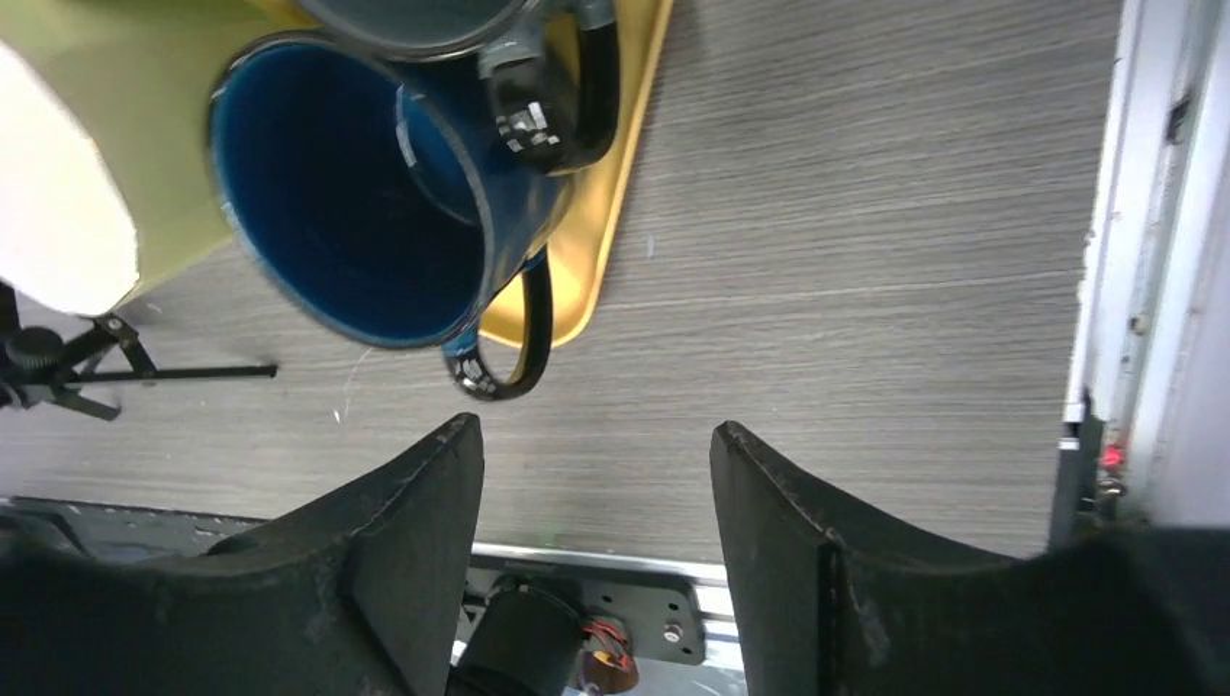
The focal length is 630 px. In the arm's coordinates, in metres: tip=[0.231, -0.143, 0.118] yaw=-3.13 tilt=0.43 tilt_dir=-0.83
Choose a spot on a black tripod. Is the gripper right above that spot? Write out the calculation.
Black tripod: at (39, 373)
Where the gripper would land: (684, 256)
Error right in the picture: about -0.320 m
Error up in the picture: about -0.082 m
Picture right, in the arm's axes = (cos(yaw), sin(yaw)) = (cos(-3.13), sin(-3.13)) = (-1.000, -0.012)
Picture up, in the arm's axes = (-sin(yaw), cos(yaw)) = (0.012, -1.000)
Move = error right * picture right + error up * picture up = -0.320 * (-1.000, -0.012) + (-0.082) * (0.012, -1.000) = (0.319, 0.086) m
Target = tip + move = (0.231, -0.143) + (0.319, 0.086) = (0.550, -0.057) m
Length of the move = sqrt(0.319^2 + 0.086^2) = 0.330 m
Lined up (within 0.02 m)? 0.330 >= 0.02, so no
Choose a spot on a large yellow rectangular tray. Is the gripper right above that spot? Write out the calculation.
Large yellow rectangular tray: at (578, 247)
Where the gripper would land: (684, 256)
Error right in the picture: about -0.041 m
Error up in the picture: about 0.000 m
Picture right, in the arm's axes = (cos(yaw), sin(yaw)) = (cos(-3.13), sin(-3.13)) = (-1.000, -0.012)
Picture up, in the arm's axes = (-sin(yaw), cos(yaw)) = (0.012, -1.000)
Move = error right * picture right + error up * picture up = -0.041 * (-1.000, -0.012) + 0.000 * (0.012, -1.000) = (0.041, 0.000) m
Target = tip + move = (0.231, -0.143) + (0.041, 0.000) = (0.272, -0.143) m
Length of the move = sqrt(0.041^2 + 0.000^2) = 0.041 m
Lined up (within 0.02 m)? 0.041 >= 0.02, so no
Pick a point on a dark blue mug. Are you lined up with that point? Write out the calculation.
Dark blue mug: at (390, 210)
Where the gripper would land: (684, 256)
Error right in the picture: about -0.102 m
Error up in the picture: about 0.019 m
Picture right, in the arm's axes = (cos(yaw), sin(yaw)) = (cos(-3.13), sin(-3.13)) = (-1.000, -0.012)
Picture up, in the arm's axes = (-sin(yaw), cos(yaw)) = (0.012, -1.000)
Move = error right * picture right + error up * picture up = -0.102 * (-1.000, -0.012) + 0.019 * (0.012, -1.000) = (0.102, -0.018) m
Target = tip + move = (0.231, -0.143) + (0.102, -0.018) = (0.333, -0.161) m
Length of the move = sqrt(0.102^2 + (-0.018)^2) = 0.104 m
Lined up (within 0.02 m)? 0.104 >= 0.02, so no
